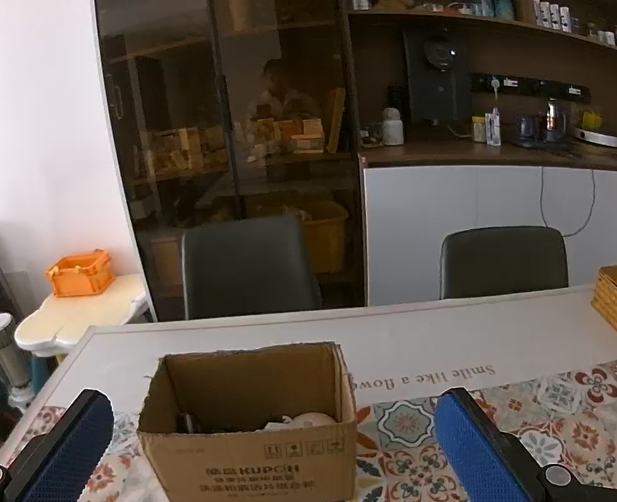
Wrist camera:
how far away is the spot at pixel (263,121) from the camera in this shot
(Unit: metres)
1.27m

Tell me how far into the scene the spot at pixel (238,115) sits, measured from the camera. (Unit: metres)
1.25m

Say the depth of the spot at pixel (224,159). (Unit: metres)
1.31m

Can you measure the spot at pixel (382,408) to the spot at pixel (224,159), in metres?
1.02m

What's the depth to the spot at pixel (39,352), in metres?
1.25m

